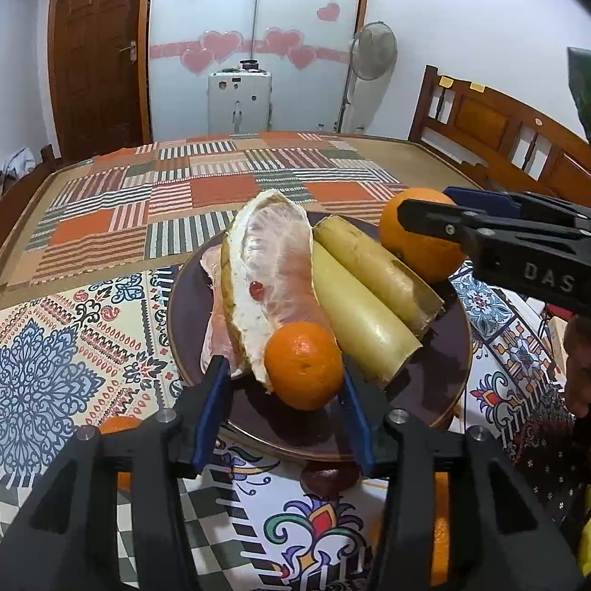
I'm curious how wide the small orange at column 303, row 365 is.
A: 2.7 cm B: 1.3 cm
-> A: 2.7 cm
Tell me how far it is between the small orange at column 303, row 365 and the dark plate at column 458, row 362.
A: 19.2 cm B: 6.5 cm C: 3.8 cm D: 11.2 cm
-> D: 11.2 cm
Out of the dark plate at column 458, row 362 and the small orange at column 303, row 365, which is closer in?
A: the small orange B: the dark plate
-> A: the small orange
